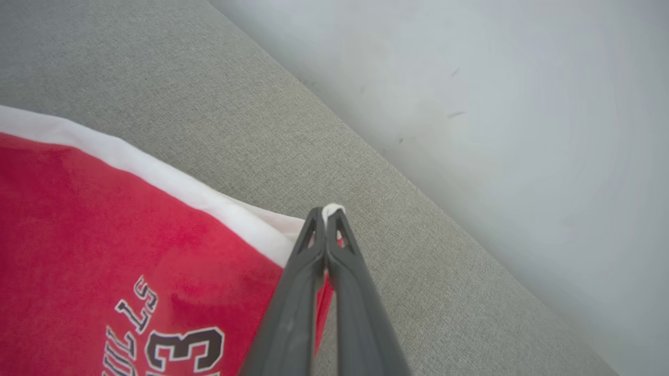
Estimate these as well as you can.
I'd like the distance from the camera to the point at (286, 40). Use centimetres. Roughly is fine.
Depth: 39 centimeters.
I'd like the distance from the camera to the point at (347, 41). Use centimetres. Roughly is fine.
Depth: 32 centimeters.
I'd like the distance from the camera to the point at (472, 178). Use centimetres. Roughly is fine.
Depth: 33 centimeters.
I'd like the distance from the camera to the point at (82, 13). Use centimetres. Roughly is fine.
Depth: 21 centimeters.
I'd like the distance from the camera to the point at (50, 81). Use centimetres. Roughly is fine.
Depth: 18 centimeters.
